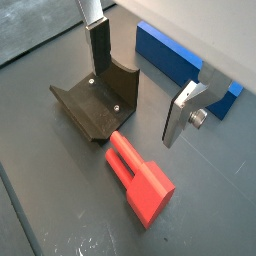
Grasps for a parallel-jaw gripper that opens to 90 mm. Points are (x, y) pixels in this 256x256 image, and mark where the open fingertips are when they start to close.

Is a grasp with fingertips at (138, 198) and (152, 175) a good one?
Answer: No

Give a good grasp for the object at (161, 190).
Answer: [[128, 220], [160, 158]]

